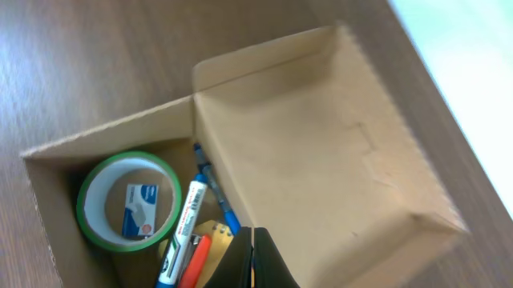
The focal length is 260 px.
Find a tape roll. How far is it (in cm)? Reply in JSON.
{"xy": [127, 162], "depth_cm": 25.6}
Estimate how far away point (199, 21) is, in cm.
36.0
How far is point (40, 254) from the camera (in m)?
0.254
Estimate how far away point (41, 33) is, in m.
0.314
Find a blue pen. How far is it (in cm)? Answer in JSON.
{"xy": [203, 163], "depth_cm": 29.9}
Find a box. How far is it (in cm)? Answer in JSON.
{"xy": [289, 114], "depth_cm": 23.4}
